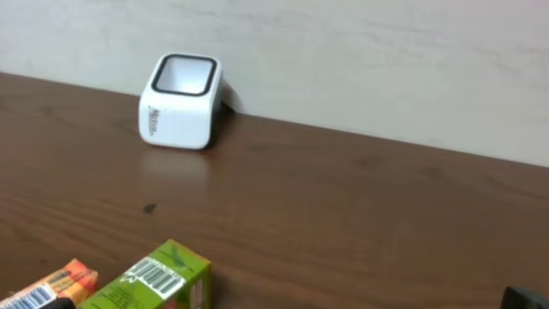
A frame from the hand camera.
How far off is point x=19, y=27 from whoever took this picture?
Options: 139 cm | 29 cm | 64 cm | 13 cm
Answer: 64 cm
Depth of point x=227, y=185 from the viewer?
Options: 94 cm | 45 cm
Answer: 45 cm
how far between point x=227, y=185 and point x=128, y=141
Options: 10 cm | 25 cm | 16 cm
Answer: 16 cm
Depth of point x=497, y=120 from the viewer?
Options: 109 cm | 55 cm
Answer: 55 cm
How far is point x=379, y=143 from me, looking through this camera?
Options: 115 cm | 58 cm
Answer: 58 cm
